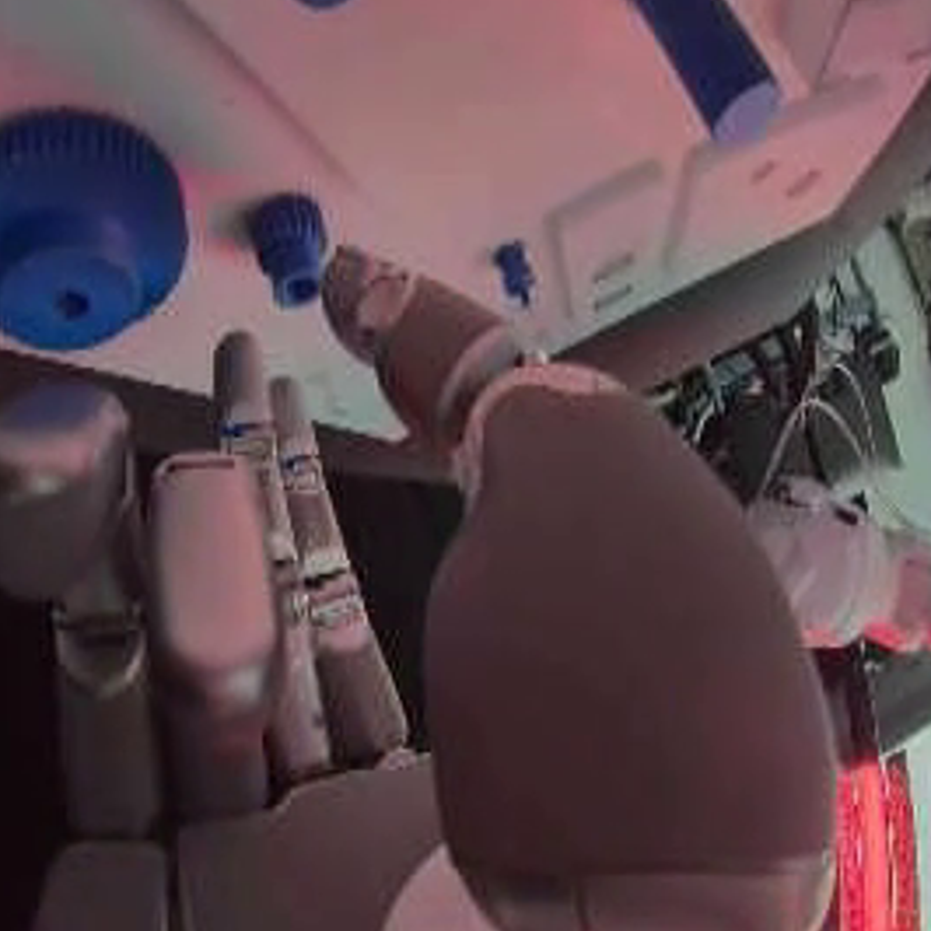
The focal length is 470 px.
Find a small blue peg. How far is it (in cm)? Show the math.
Position in the image: (292, 246)
Opposite edges: (256, 262), (326, 238)
Size in the image = √((326 - 256)² + (262 - 238)²) = 74 px
Actual size ≈ 2.1 cm
Depth = focal length × actual size / size in the image = 470 × 2.1 / 74 = 13.3 cm
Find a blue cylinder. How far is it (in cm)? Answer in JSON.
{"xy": [698, 26], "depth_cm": 6.6}
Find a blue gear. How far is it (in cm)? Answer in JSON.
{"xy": [64, 225], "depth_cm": 7.6}
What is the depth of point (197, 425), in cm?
25.2
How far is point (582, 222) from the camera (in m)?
0.180
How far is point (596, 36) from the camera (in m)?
0.098
